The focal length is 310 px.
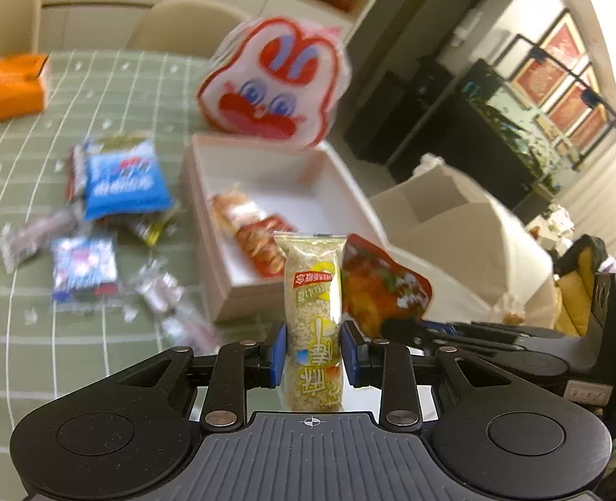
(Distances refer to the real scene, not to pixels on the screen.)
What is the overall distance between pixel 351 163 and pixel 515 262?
194.0 centimetres

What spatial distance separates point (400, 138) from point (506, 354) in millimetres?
2453

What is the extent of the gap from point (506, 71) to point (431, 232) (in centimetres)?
224.8

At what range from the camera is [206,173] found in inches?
14.69

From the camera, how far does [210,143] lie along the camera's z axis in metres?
0.34

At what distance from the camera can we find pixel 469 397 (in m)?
0.06

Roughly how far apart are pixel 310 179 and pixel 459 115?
2.02 metres

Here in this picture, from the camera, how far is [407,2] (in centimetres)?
219.6

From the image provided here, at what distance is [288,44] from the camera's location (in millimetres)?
352

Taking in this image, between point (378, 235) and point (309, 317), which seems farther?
point (378, 235)

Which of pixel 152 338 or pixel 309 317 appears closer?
pixel 309 317

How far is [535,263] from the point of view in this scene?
0.50 metres

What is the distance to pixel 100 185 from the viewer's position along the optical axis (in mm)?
256

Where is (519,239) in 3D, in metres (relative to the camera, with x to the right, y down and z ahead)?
(0.421, -0.023, 0.510)

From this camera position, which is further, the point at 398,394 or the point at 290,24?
the point at 290,24

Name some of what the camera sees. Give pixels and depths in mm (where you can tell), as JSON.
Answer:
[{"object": "orange tissue box", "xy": [12, 85]}, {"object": "red snack packet", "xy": [386, 290]}, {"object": "rabbit-faced bag", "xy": [273, 82], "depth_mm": 384}, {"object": "green checked tablecloth", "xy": [117, 85], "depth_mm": 410}, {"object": "clear rice-crisp bar packet", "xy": [314, 296]}, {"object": "open pale box", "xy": [276, 177], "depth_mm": 427}]

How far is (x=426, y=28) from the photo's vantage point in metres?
2.37

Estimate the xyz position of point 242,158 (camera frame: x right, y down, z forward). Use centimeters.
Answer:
(-8.4, -11.9, 37.9)
